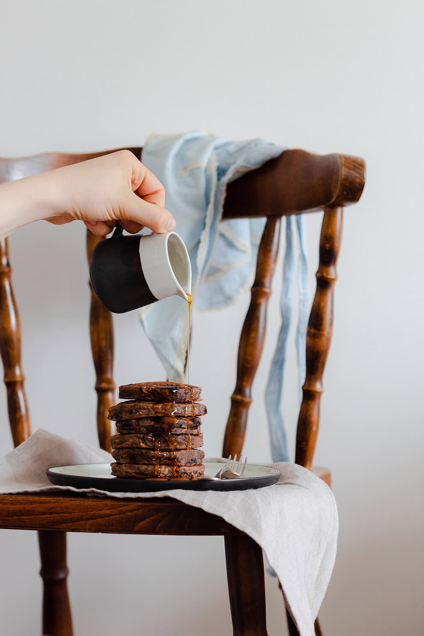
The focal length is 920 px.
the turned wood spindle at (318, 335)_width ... 26 mm
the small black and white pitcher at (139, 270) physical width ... 67 mm
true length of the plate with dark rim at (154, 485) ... 196 mm
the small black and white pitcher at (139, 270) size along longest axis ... 95 mm
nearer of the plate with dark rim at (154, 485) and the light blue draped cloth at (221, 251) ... the plate with dark rim
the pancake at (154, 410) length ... 87 mm
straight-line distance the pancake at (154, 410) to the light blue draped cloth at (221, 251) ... 455 mm
